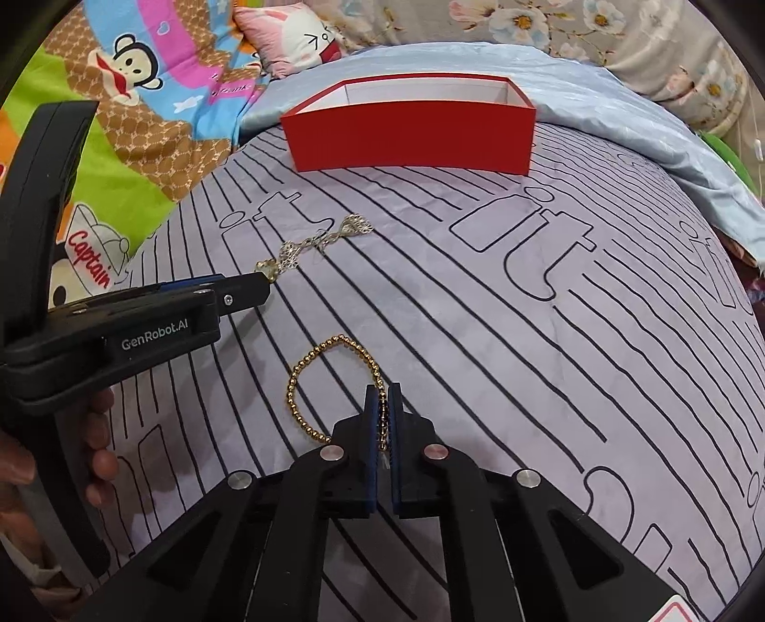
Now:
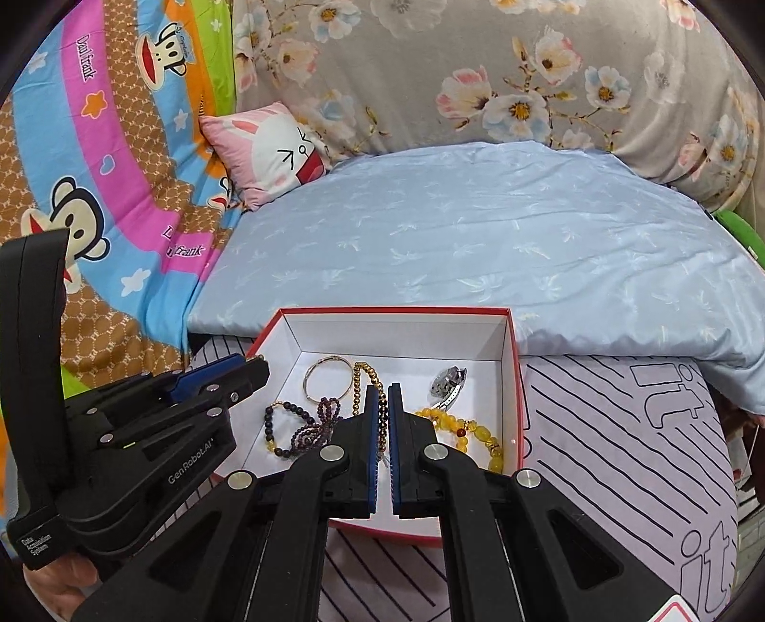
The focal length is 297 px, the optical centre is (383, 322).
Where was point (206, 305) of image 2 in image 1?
[262, 107]
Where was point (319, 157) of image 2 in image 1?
[337, 46]
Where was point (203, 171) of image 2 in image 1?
[237, 47]
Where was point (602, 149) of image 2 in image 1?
[596, 63]
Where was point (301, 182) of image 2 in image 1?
[323, 61]
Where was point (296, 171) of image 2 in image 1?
[319, 51]
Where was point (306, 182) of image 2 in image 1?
[328, 61]
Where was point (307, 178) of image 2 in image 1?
[328, 59]
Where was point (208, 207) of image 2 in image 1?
[244, 69]
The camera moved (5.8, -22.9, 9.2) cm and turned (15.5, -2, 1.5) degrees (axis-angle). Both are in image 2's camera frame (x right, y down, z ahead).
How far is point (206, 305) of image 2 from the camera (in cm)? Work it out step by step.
In image 1: (262, 107)
Lens distortion: too large to triangulate
Depth: about 39.4 cm
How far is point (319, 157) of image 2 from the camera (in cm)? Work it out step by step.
In image 1: (337, 46)
Lens distortion: too large to triangulate
Depth: about 90.5 cm
